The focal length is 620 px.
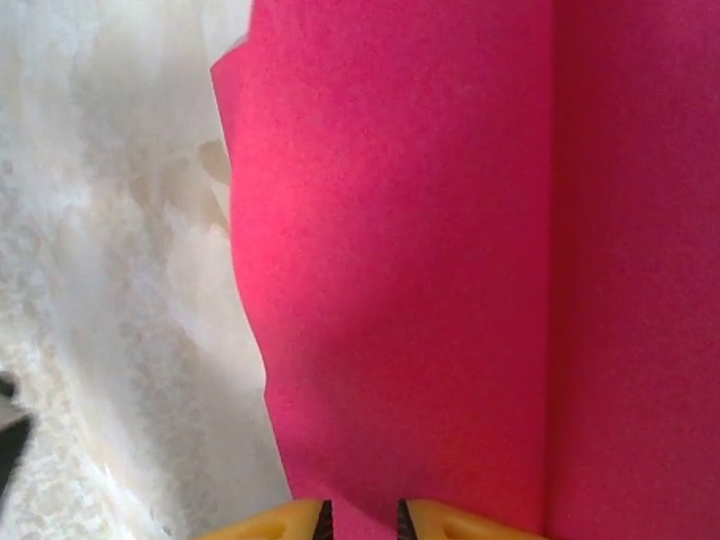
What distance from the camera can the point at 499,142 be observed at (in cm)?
7.4

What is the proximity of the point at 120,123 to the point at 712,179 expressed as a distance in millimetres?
125

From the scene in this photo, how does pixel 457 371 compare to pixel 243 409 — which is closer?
pixel 457 371

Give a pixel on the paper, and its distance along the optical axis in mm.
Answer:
(490,225), 77 mm

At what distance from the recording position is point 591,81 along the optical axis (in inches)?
2.57

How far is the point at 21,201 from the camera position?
220 millimetres

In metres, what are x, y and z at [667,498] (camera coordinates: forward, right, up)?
(0.067, 0.034, -0.025)

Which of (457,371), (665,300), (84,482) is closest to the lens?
(665,300)

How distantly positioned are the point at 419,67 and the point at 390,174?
0.048 ft

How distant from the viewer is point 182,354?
0.480 ft

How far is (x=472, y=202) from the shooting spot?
3.08 inches

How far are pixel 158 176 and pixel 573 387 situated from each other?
9.9 centimetres

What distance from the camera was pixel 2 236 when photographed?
0.825 ft

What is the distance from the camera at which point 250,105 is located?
10.4 centimetres

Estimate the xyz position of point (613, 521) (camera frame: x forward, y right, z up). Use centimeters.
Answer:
(7.2, 3.0, -3.0)

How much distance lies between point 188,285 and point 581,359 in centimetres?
9.0

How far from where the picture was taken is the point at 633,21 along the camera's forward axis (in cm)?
6.1

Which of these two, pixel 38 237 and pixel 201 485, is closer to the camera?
pixel 201 485
